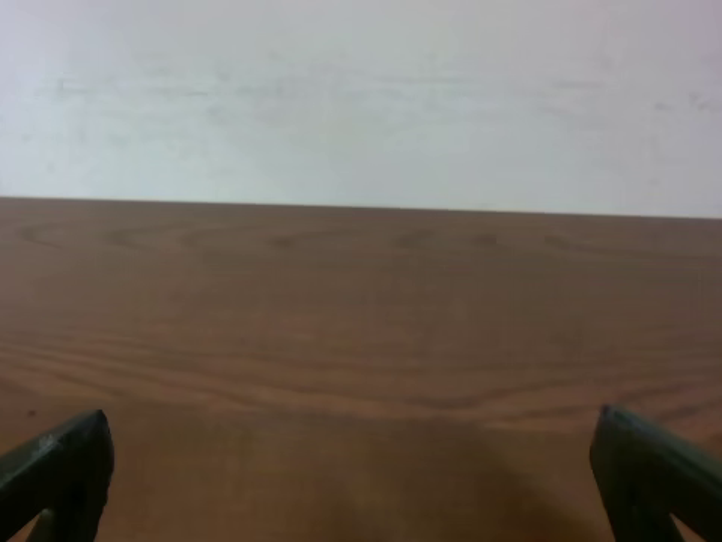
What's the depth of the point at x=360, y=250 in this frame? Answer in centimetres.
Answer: 52.0 centimetres.
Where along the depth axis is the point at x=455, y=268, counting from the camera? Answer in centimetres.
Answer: 48.6 centimetres.
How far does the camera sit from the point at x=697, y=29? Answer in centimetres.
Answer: 50.1 centimetres.
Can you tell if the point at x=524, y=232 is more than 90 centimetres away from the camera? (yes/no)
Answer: No.
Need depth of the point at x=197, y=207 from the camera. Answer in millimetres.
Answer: 621 millimetres.
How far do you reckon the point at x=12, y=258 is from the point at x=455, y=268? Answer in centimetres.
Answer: 46.5 centimetres.
